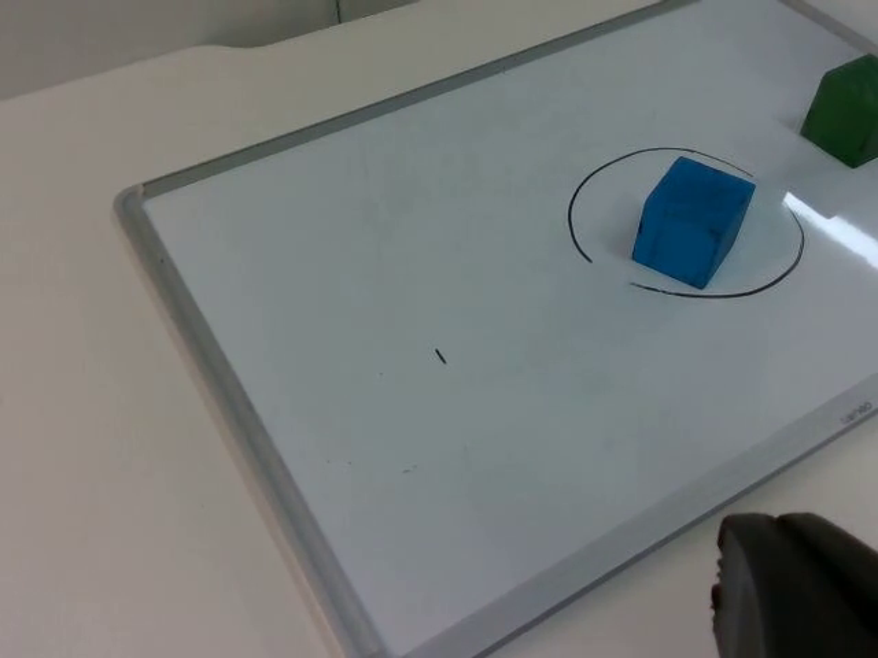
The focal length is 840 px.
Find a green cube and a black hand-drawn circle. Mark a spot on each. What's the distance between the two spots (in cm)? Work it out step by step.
Green cube: at (844, 111), depth: about 57.2 cm
Black hand-drawn circle: at (576, 221), depth: about 55.7 cm
Offset in the image plane: about 19.7 cm
Depth offset = 57.2 - 55.7 = 1.5 cm
Distance = sqrt(offset in the image plane^2 + depth offset^2) = sqrt(19.7^2 + 1.5^2) = 19.8 cm
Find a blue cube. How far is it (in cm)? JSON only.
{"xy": [693, 221], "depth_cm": 48.5}
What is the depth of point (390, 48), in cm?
70.0
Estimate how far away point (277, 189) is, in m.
0.583
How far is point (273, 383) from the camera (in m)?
0.476
